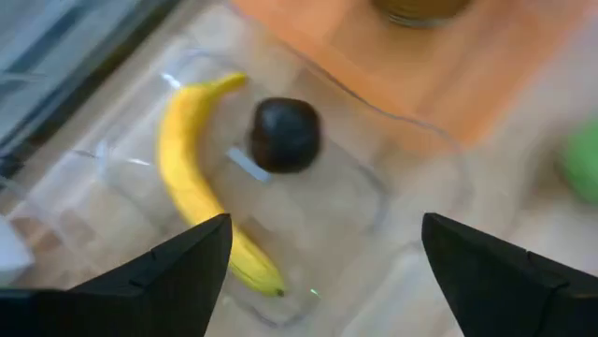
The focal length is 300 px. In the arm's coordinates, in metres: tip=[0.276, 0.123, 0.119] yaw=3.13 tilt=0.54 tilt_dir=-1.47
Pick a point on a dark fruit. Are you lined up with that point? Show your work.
Dark fruit: at (285, 136)
Going straight down, the gripper lands at: (326, 225)
Offset right in the image ≈ -0.026 m
Offset up in the image ≈ 0.058 m
Image right, in the arm's axes = (cos(yaw), sin(yaw)) = (cos(3.13), sin(3.13)) = (-1.000, 0.012)
Image up, in the arm's axes = (-sin(yaw), cos(yaw)) = (-0.012, -1.000)
Move = offset right × image right + offset up × image up = -0.026 × (-1.000, 0.012) + 0.058 × (-0.012, -1.000) = (0.025, -0.058) m
Goal = tip + move = (0.276, 0.123) + (0.025, -0.058) = (0.301, 0.065) m
Distance to move = √(0.025² + (-0.058)²) = 0.063 m
Lined up (within 0.02 m)? 0.063 ≥ 0.02, so no
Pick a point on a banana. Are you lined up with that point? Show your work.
Banana: at (254, 270)
Going straight down, the gripper lands at: (326, 225)
Offset right in the image ≈ -0.051 m
Offset up in the image ≈ -0.031 m
Image right, in the arm's axes = (cos(yaw), sin(yaw)) = (cos(3.13), sin(3.13)) = (-1.000, 0.012)
Image up, in the arm's axes = (-sin(yaw), cos(yaw)) = (-0.012, -1.000)
Move = offset right × image right + offset up × image up = -0.051 × (-1.000, 0.012) + (-0.031) × (-0.012, -1.000) = (0.051, 0.030) m
Goal = tip + move = (0.276, 0.123) + (0.051, 0.030) = (0.327, 0.153) m
Distance to move = √(0.051² + 0.030²) = 0.059 m
Lined up (within 0.02 m)? 0.059 ≥ 0.02, so no
